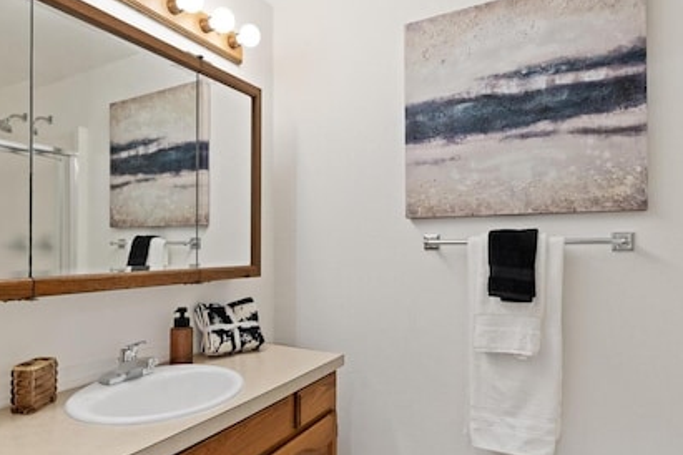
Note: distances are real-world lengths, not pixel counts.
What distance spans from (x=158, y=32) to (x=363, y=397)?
1.58 metres

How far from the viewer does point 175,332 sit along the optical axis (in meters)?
1.55

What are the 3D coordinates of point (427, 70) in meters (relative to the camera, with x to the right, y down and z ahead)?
(0.32, -0.59, 1.82)

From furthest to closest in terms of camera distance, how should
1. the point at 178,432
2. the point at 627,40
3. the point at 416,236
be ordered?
1. the point at 416,236
2. the point at 627,40
3. the point at 178,432

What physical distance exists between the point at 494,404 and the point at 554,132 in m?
0.94

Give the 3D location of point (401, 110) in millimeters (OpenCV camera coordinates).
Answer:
(229, -460, 1888)

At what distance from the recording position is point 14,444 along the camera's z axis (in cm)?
91

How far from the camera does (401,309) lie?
1.87 meters

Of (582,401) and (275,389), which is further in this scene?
(582,401)

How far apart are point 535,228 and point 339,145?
84 centimetres

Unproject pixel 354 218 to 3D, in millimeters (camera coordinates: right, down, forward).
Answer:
(50, -36, 1980)

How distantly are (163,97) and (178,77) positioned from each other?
10cm

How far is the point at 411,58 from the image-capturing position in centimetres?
185

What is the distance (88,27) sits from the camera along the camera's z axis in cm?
130

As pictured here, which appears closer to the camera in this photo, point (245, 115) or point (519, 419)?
point (519, 419)

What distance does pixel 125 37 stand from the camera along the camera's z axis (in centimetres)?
139

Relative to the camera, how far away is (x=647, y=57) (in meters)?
1.52

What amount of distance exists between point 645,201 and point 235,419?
1.36m

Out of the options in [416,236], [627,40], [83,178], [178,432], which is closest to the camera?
[178,432]

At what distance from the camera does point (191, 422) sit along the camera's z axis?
104 centimetres

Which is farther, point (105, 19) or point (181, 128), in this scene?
point (181, 128)

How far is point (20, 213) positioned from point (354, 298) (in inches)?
49.0

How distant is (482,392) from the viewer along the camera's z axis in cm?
165
